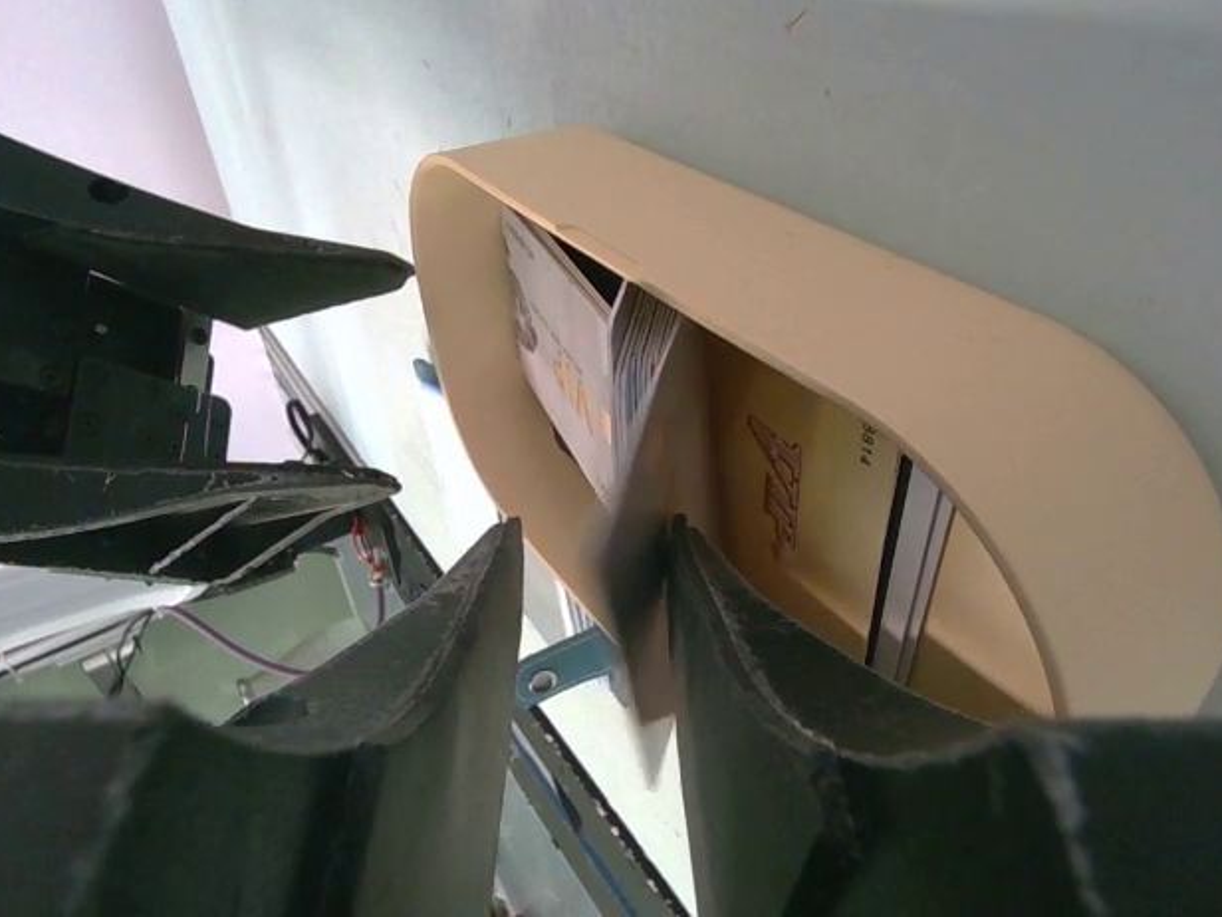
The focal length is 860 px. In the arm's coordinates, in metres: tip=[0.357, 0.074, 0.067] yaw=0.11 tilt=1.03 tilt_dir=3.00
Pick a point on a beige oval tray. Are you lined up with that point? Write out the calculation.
Beige oval tray: at (1030, 421)
Spot straight below the gripper: (824, 435)
Gap right in the image ≈ 0.049 m
Gap up in the image ≈ 0.044 m
Image right, in the arm's axes = (cos(yaw), sin(yaw)) = (cos(0.11), sin(0.11)) = (0.994, 0.110)
Image up, in the arm's axes = (-sin(yaw), cos(yaw)) = (-0.110, 0.994)
Move = gap right × image right + gap up × image up = 0.049 × (0.994, 0.110) + 0.044 × (-0.110, 0.994) = (0.044, 0.049) m
New position = tip + move = (0.357, 0.074) + (0.044, 0.049) = (0.401, 0.123) m
Length of the move = √(0.044² + 0.049²) = 0.066 m
Lined up (within 0.02 m)? 0.066 ≥ 0.02, so no
